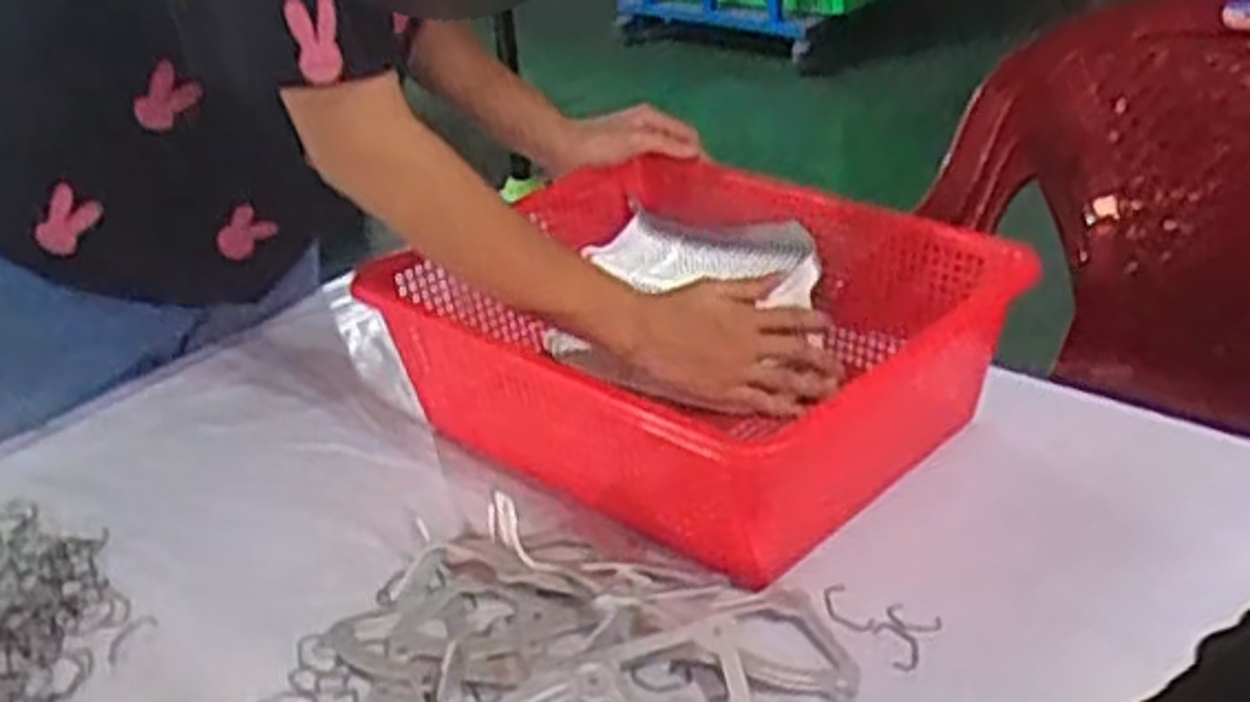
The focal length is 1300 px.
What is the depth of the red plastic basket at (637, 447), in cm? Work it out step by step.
Edge pixels: (372, 260), (868, 504)
Real size ≈ 39.0 cm
Size in pixels = √((868 - 372)² + (504 - 260)²) = 553 px
Distance from the camera = focal length × real size / size in pixels = 1300 × 39.0 / 553 = 91.7 cm
